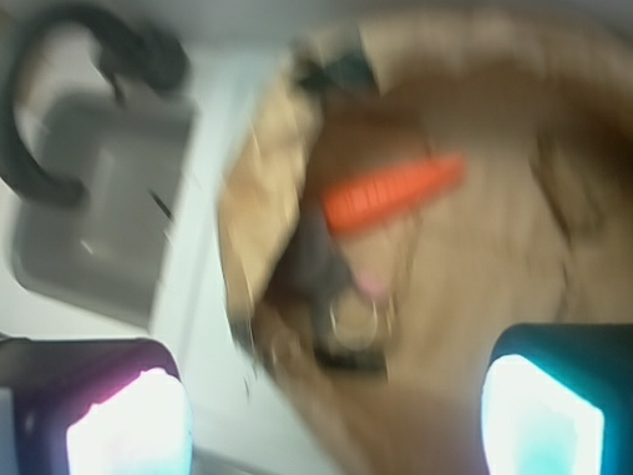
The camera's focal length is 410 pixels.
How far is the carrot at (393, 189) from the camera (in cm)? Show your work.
Physical span: about 3.3 cm
Endpoints: (385, 169), (403, 211)
Span in pixels = sqrt((403 - 385)^2 + (211 - 169)^2) = 46 px
Depth = focal length * physical span / span in pixels = 410 * 3.3 / 46 = 29.4 cm
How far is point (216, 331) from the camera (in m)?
0.32
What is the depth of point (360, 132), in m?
0.30
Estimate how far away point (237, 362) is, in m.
0.31
